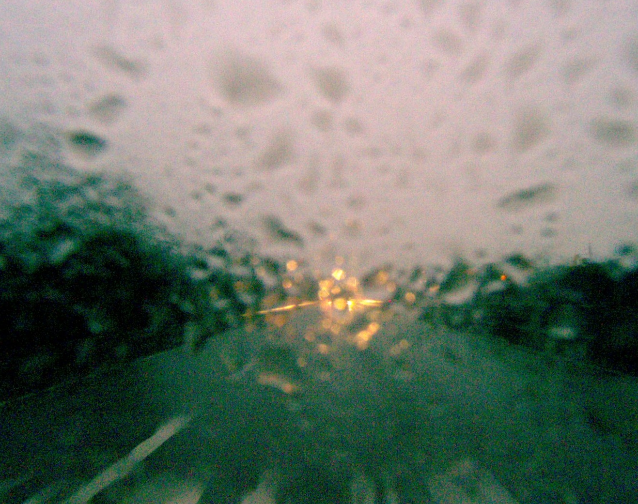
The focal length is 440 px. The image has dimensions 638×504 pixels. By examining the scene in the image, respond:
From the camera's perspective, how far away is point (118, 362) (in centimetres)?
1335

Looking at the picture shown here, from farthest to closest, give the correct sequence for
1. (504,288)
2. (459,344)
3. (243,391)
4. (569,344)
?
(504,288) → (459,344) → (569,344) → (243,391)

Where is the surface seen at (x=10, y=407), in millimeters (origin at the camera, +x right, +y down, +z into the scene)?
(-5417, 2755, 7655)

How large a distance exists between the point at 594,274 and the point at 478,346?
28067 millimetres

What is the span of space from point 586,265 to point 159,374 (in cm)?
3893

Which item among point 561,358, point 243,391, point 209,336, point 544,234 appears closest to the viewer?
point 544,234

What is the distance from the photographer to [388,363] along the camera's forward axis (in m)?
10.8

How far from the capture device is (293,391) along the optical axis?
8.04m

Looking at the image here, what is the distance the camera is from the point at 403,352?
42.8 ft

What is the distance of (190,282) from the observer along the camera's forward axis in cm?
3269

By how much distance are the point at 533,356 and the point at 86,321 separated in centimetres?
1682

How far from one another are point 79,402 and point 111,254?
14.7m

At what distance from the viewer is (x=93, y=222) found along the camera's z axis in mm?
22183

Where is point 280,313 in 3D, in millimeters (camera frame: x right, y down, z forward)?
(-4493, 7481, 51942)

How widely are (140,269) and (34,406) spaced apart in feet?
60.0

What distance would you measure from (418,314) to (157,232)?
59.8ft

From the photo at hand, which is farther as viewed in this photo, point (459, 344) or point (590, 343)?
point (459, 344)

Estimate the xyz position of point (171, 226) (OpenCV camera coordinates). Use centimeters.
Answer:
(-747, -120, 2296)

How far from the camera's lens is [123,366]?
12238 mm

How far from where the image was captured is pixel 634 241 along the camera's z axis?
107 inches

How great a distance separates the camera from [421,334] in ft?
60.8

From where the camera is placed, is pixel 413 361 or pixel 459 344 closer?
pixel 413 361

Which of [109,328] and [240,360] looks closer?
[240,360]
